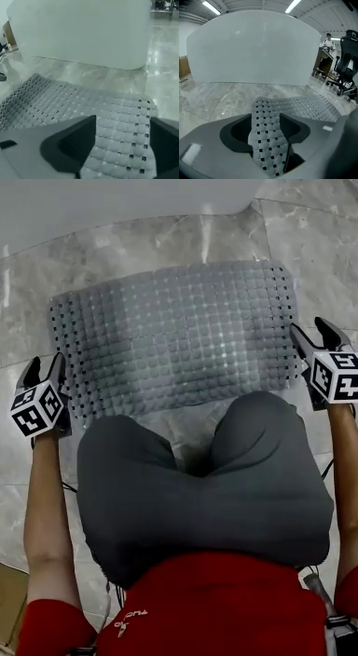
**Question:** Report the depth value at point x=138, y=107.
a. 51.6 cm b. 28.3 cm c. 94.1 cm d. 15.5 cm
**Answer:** b

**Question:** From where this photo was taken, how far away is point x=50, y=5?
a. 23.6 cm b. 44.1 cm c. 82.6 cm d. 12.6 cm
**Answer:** b

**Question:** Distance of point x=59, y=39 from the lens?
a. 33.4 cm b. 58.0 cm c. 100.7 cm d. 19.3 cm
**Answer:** b

